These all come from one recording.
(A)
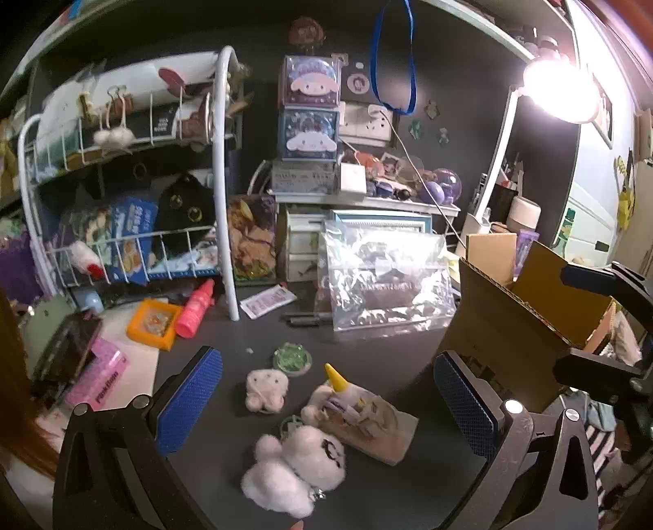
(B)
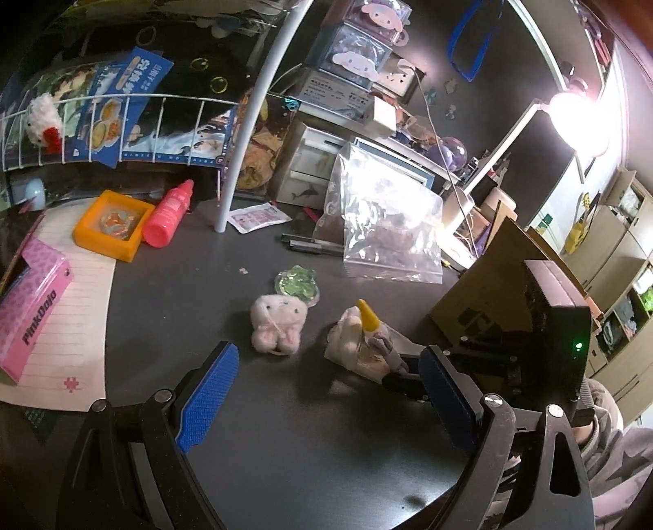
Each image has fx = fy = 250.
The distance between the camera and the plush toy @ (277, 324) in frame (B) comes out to 19 centimeters.
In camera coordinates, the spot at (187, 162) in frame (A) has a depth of 40 centimeters.
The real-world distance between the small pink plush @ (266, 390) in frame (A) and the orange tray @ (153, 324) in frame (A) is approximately 20 centimeters.
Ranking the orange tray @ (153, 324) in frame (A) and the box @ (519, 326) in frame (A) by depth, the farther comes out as the orange tray.
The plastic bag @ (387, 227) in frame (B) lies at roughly 34 centimeters from the camera.
